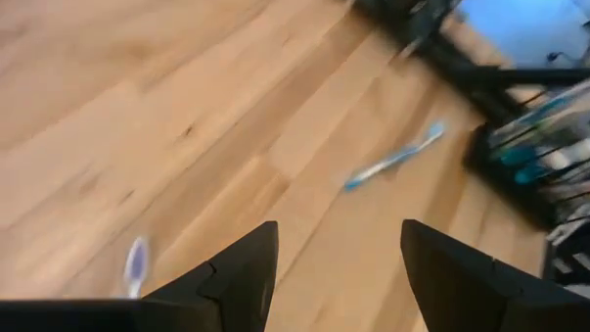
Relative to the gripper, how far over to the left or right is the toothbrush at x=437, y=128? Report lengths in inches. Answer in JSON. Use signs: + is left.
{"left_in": -6.0}

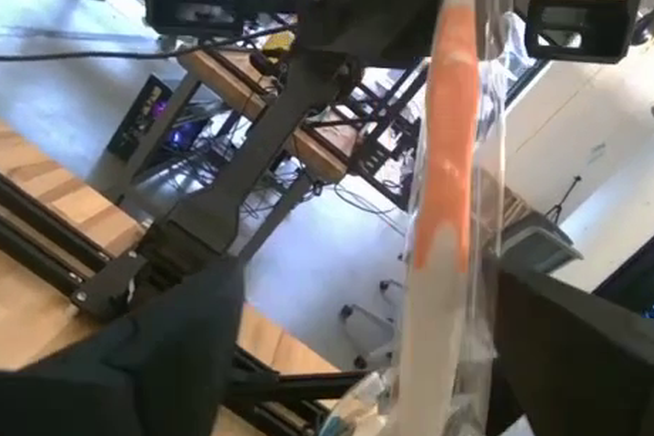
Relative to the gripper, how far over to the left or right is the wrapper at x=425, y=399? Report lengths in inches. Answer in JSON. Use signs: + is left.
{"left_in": -0.5}

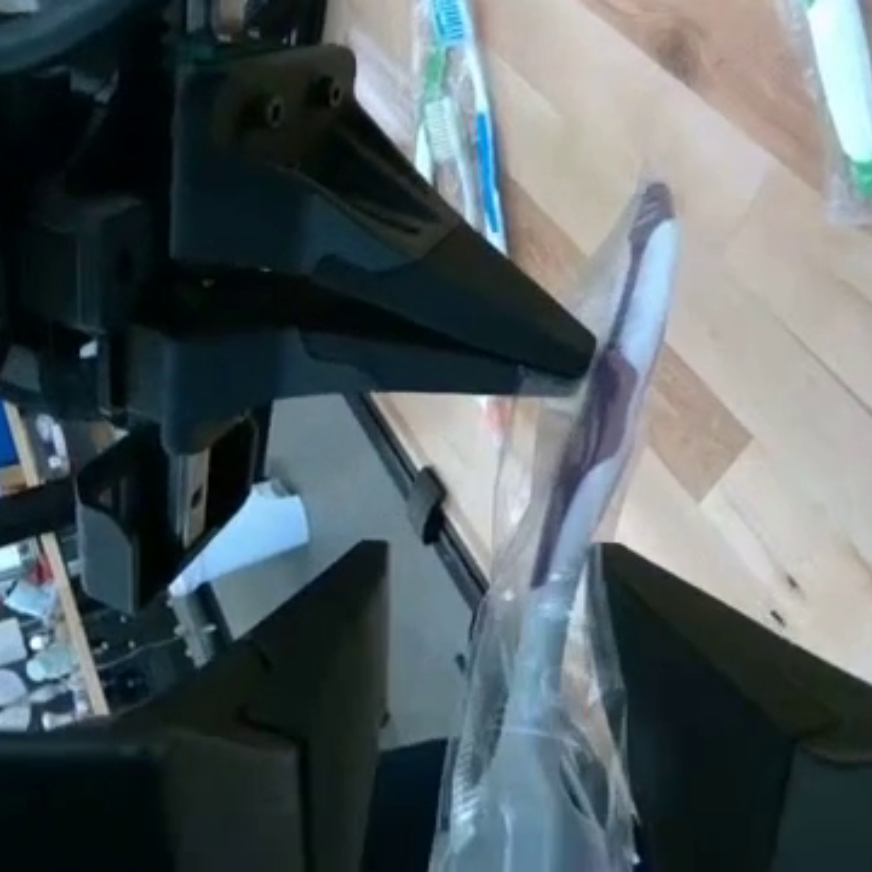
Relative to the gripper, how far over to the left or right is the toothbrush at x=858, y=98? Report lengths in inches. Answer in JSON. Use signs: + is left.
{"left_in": -4.9}

